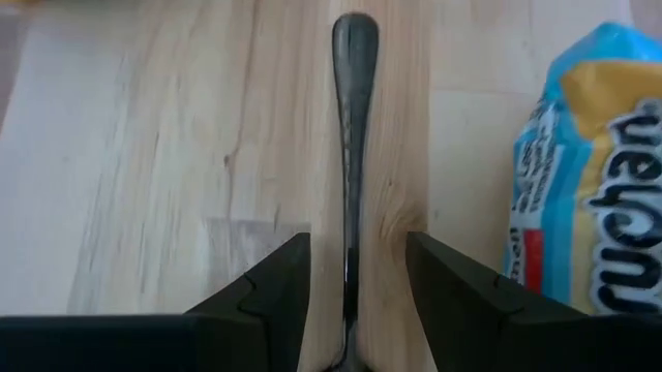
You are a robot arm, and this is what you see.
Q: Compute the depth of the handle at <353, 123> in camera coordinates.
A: Somewhere near 0.136m.
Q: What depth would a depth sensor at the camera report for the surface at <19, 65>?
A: The camera is 0.143m from the surface at <19, 65>.
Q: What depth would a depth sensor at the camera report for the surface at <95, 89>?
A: The surface at <95, 89> sits about 0.141m away.
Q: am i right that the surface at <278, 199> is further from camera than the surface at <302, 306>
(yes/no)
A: yes
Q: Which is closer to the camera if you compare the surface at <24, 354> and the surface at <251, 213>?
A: The surface at <24, 354> is closer to the camera.
